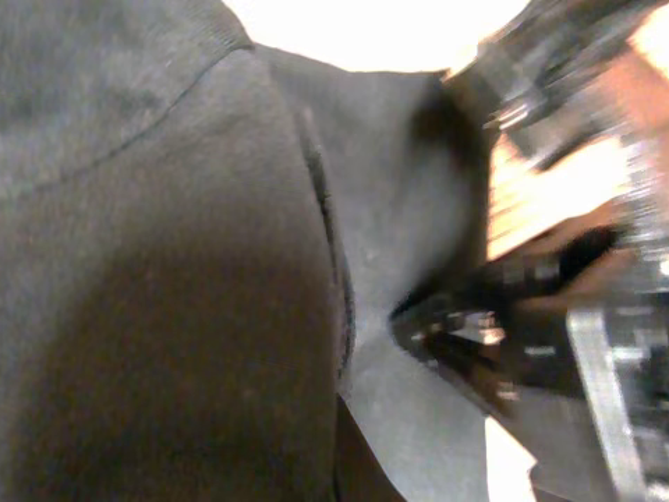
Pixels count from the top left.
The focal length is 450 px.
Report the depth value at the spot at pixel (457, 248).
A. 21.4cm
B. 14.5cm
A.
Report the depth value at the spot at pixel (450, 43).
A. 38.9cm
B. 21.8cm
B.
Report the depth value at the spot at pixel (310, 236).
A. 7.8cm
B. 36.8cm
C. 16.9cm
C.
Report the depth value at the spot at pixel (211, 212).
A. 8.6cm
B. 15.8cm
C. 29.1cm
B.
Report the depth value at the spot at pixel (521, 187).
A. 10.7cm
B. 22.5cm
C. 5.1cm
B.
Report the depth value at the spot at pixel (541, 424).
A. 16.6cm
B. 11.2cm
B.
